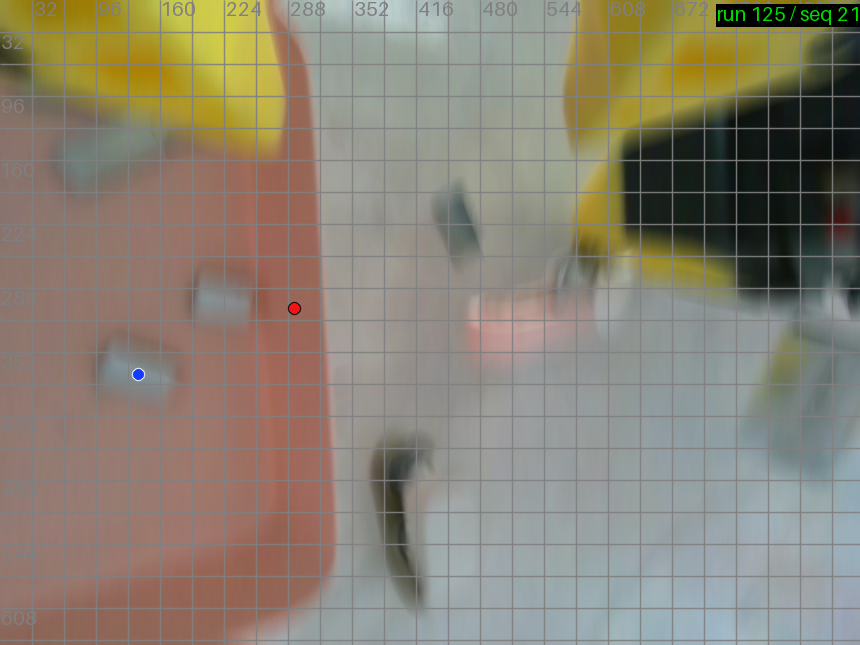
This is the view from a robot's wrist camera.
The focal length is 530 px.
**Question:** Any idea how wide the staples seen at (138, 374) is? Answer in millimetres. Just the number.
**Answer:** 13

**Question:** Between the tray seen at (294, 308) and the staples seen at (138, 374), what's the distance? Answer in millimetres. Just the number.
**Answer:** 52

